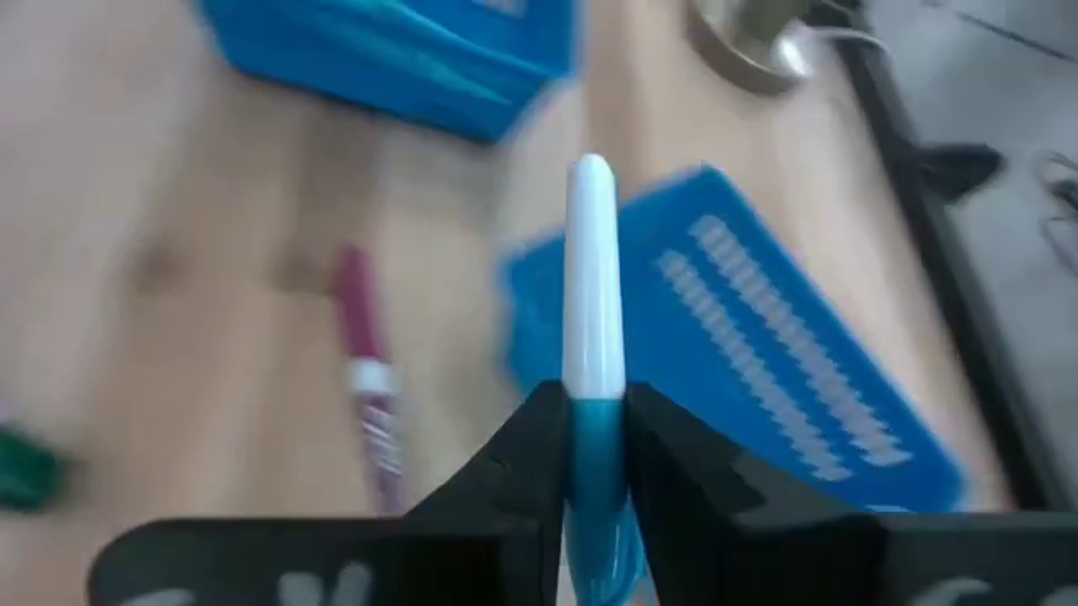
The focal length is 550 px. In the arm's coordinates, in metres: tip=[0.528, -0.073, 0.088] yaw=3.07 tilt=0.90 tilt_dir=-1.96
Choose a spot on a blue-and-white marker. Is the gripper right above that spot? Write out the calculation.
Blue-and-white marker: pixel (588, 303)
Where the gripper would land: (594, 398)
Offset right in the image ≈ -0.001 m
Offset up in the image ≈ 0.020 m
Image right, in the arm's axes = (cos(yaw), sin(yaw)) = (cos(3.07), sin(3.07)) = (-0.997, 0.072)
Image up, in the arm's axes = (-sin(yaw), cos(yaw)) = (-0.072, -0.997)
Move = offset right × image right + offset up × image up = -0.001 × (-0.997, 0.072) + 0.020 × (-0.072, -0.997) = (0.000, -0.020) m
Goal = tip + move = (0.528, -0.073) + (0.000, -0.020) = (0.528, -0.093) m
Distance to move = √(0.000² + (-0.020)²) = 0.02000 m
Lined up (within 0.02 m)? 0.02000 ≥ 0.02, so no
